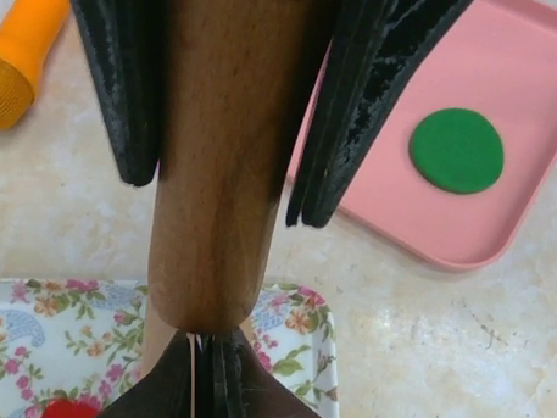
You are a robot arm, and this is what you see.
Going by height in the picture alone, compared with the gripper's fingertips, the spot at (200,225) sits higher.
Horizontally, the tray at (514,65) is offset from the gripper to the right.
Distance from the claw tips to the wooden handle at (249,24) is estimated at 9.4 cm.
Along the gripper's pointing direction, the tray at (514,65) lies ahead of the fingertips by 26.6 cm.
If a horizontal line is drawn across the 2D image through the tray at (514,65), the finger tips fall below it.
